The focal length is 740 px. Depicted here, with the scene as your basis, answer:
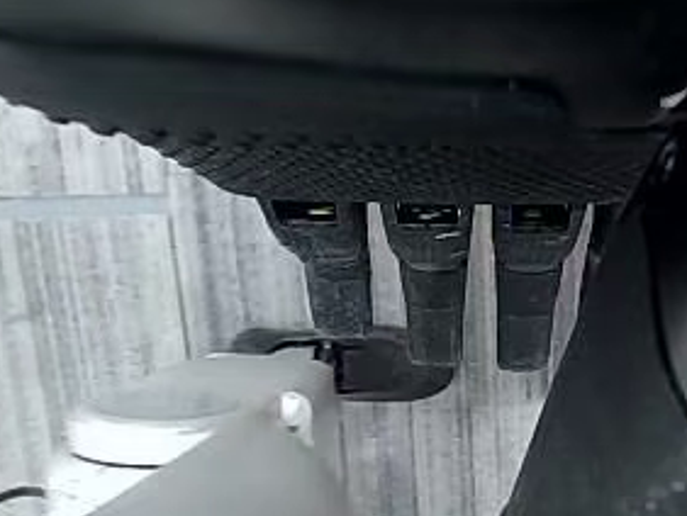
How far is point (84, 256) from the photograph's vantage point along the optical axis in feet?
2.140

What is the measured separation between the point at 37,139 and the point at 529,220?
1.923 feet

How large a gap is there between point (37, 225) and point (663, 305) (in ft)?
2.138

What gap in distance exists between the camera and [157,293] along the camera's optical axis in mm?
648

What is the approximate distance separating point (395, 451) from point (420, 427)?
0.099 ft

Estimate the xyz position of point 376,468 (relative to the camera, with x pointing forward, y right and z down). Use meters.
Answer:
(0.641, 0.028, 0.183)

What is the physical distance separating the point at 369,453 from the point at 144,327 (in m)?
0.210

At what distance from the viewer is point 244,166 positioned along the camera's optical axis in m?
0.093

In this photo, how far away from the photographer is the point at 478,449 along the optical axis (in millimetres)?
630

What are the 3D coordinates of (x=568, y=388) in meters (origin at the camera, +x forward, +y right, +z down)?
(0.066, 0.021, 0.012)

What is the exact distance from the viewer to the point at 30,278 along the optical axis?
2.163ft

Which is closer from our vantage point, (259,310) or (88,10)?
(88,10)

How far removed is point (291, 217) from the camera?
0.145 m

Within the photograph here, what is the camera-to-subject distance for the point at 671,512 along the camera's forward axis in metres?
0.054

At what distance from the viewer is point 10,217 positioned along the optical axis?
656mm

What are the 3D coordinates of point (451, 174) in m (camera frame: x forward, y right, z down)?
(0.087, 0.013, -0.010)

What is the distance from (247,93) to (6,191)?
642 mm

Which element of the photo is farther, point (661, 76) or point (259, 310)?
point (259, 310)

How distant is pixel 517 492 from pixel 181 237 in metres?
0.585

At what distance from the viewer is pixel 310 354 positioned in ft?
1.907
